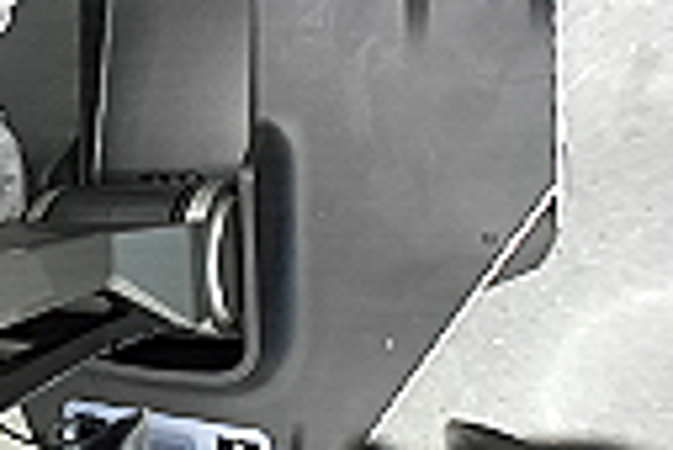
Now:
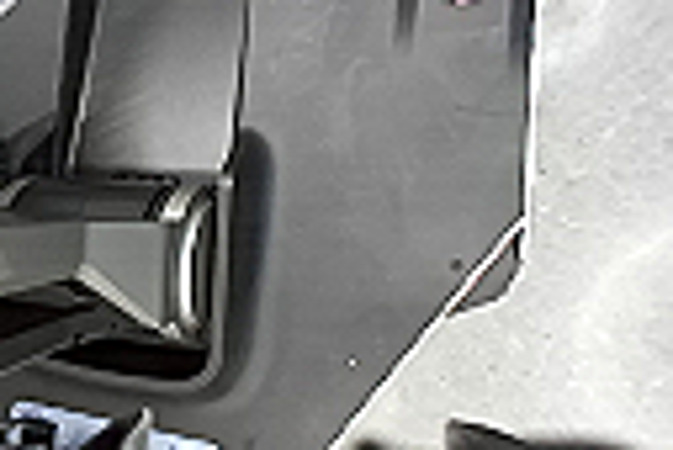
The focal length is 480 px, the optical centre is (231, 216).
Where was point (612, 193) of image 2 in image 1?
[615, 290]
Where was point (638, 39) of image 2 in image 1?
out of view
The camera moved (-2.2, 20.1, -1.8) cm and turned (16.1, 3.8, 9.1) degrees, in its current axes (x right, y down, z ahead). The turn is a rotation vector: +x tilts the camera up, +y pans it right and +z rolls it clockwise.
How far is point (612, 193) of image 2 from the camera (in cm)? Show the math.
Match in image 1: (615, 290)
Lens distortion: small
With the camera's turn undone = (615, 290) rotated by (-16.1, -3.8, -9.1) degrees = (606, 367)
Shift in y = 367 - 193 = 174 px
Pixels from centre = 367 - 216 = 151 px
Depth = (focal length * move down - pixels from centre * move ahead) / shift = (480 * 20.1 - 151 * (-1.8)) / 174 = (9648 - (-271.8)) / 174 = 9919.8 / 174 = 57.0 cm
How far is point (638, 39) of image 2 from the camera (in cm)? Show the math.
Match in image 1: out of view, so can't triangulate
Estimated depth ≈ 56.9 cm
